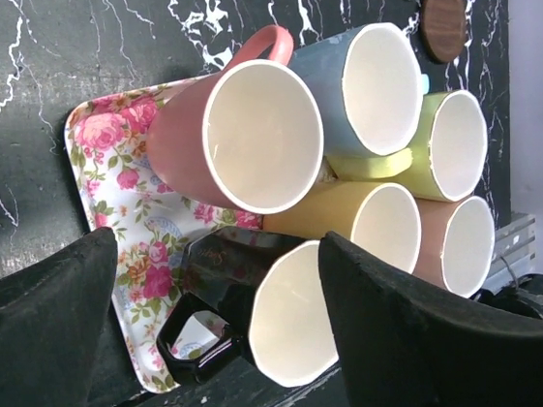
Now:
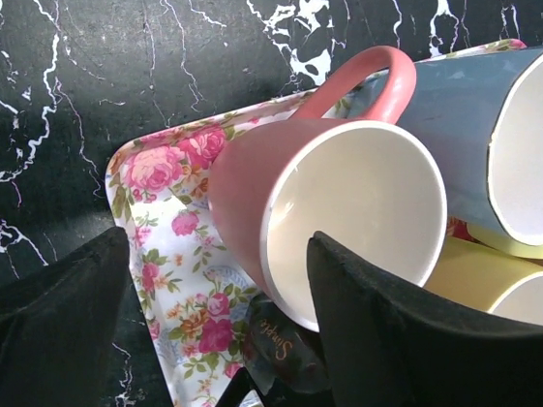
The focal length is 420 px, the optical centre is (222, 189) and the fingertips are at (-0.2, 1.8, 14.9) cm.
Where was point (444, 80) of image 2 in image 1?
[309, 53]
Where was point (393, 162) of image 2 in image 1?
[284, 98]
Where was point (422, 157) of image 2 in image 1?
[302, 89]
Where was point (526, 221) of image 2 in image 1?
[372, 138]
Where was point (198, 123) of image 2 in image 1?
[138, 91]
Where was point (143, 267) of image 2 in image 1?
[94, 217]
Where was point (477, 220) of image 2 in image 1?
[341, 140]
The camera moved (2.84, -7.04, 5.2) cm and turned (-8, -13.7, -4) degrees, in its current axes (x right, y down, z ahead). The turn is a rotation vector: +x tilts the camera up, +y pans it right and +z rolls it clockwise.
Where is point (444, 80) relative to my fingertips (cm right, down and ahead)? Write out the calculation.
In image 1: (309, 53)
Lens distortion: small
Corrected for the turn = (309, 53) rotated by (8, 13.7, 4) degrees = (444, -20)
Disparity in y = -20 - 80 = -100 px
Pixels from centre = -20 - 189 = -209 px
Depth = (focal length · move down - pixels from centre · move ahead) / disparity = (420 · (-7.04) - (-209) · 5.2) / (-100) = (-2956.8 - (-1086.8)) / (-100) = -1870 / (-100) = 18.7 cm
Right of the camera = (x - centre x) · depth / focal length = (444 - 222) · 18.7 / 420 = 9.9 cm
Down from the camera = (y - centre y) · depth / focal length = (80 - 189) · 18.7 / 420 = -4.9 cm
Offset = (right, down, depth) - fingertips = (9.9, -4.9, 18.7) - (-0.2, 1.8, 14.9) = (10.1, -6.7, 3.8) cm
Would closing now pinch that exact spot? no
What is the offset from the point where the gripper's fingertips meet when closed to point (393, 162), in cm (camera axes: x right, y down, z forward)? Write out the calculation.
In image 1: (284, 98)
Lens distortion: small
Corrected for the turn = (284, 98) rotated by (8, 13.7, 4) degrees = (407, 34)
Disparity in y = 34 - 162 = -128 px
Pixels from centre = 34 - 189 = -155 px
Depth = (focal length · move down - pixels from centre · move ahead) / disparity = (420 · (-7.04) - (-155) · 5.2) / (-128) = (-2956.8 - (-806)) / (-128) = -2150.8 / (-128) = 16.8 cm
Right of the camera = (x - centre x) · depth / focal length = (393 - 222) · 16.8 / 420 = 6.8 cm
Down from the camera = (y - centre y) · depth / focal length = (162 - 189) · 16.8 / 420 = -1.1 cm
Offset = (right, down, depth) - fingertips = (6.8, -1.1, 16.8) - (-0.2, 1.8, 14.9) = (7.0, -2.9, 1.9) cm
Would closing now pinch that exact spot? no
